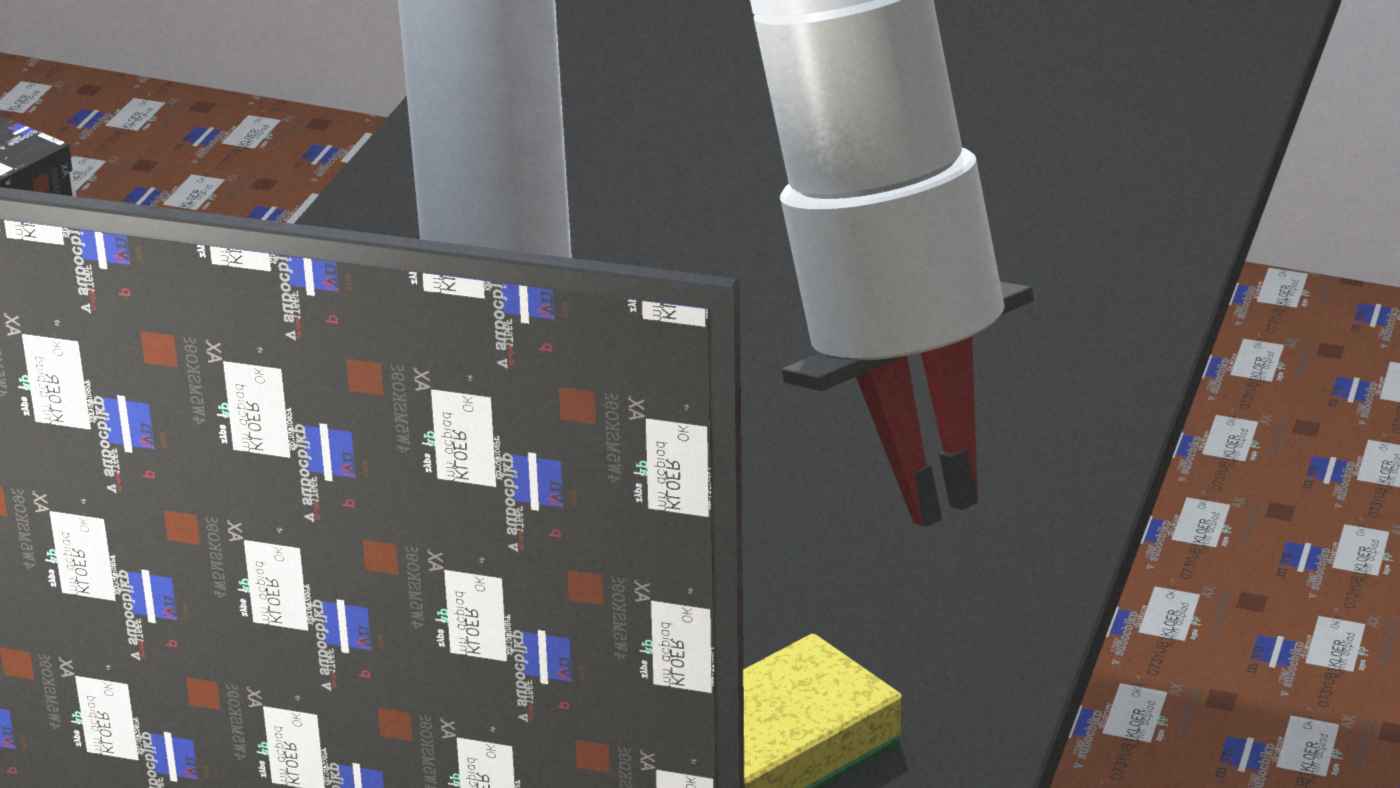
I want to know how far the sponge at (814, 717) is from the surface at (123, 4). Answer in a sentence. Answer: distance from the sponge at (814, 717) to the surface at (123, 4) is roughly 2.91 meters
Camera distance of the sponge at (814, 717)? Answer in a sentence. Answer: From the lens, the sponge at (814, 717) is about 1.58 meters away.
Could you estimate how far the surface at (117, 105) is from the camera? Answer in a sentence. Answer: The surface at (117, 105) is at a depth of 4.26 meters.
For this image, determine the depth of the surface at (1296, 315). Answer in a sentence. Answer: The distance between the camera and the surface at (1296, 315) comes out to 3.76 meters.
